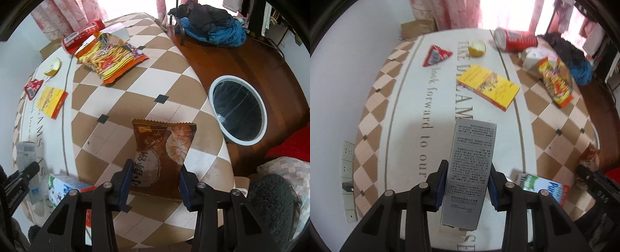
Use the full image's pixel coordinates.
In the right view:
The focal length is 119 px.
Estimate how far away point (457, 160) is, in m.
0.091
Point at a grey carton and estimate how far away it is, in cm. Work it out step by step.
Pixel: (470, 170)
Edge pixels: (447, 170), (489, 177)
Size in pixels = sqrt((489 - 447)^2 + (177 - 170)^2) = 43 px
Real size ≈ 3.4 cm
Distance from the camera = focal length * real size / size in pixels = 119 * 3.4 / 43 = 9.4 cm
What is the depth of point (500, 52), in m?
0.232
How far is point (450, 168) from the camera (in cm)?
9.2
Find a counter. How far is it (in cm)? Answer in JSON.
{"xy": [407, 120], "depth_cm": 18.7}
